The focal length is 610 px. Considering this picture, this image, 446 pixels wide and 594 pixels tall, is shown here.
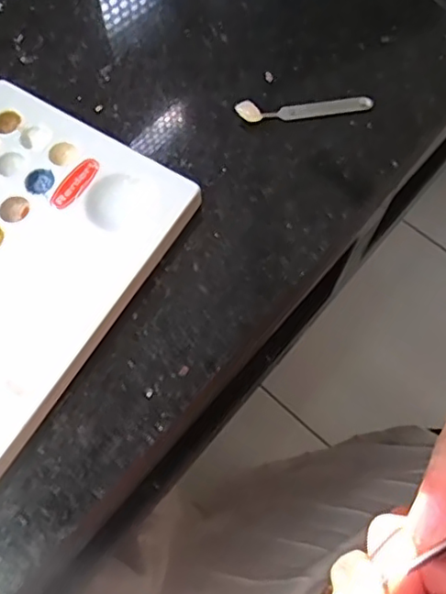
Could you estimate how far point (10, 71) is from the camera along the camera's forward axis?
0.822ft

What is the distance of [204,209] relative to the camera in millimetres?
225

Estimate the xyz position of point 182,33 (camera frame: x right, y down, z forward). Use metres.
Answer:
(-0.018, -0.117, 0.259)

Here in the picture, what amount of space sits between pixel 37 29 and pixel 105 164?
9.0cm

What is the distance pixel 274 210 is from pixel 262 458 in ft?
2.501

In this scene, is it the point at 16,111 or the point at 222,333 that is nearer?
the point at 222,333

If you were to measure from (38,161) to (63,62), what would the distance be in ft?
0.200

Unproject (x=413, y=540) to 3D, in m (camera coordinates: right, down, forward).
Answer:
(0.041, 0.052, 0.137)

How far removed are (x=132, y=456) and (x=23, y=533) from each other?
37 mm

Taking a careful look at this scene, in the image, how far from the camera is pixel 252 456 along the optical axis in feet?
3.067

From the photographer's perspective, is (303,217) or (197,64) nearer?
(303,217)

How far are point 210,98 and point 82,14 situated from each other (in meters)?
0.076

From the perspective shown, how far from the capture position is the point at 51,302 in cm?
20.2

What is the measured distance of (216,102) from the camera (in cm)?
24.6

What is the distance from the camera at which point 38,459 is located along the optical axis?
7.62 inches

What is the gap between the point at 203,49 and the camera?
256 mm

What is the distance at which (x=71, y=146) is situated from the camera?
0.730ft

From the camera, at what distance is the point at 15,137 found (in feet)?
0.735

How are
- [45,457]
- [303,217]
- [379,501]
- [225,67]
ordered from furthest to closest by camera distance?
1. [379,501]
2. [225,67]
3. [303,217]
4. [45,457]

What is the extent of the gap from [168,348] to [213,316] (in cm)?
1.9

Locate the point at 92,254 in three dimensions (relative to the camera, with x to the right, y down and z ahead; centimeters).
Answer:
(-4.5, -1.5, 20.8)

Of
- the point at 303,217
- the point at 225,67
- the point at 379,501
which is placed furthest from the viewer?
the point at 379,501

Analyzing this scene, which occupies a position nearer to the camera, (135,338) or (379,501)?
(135,338)
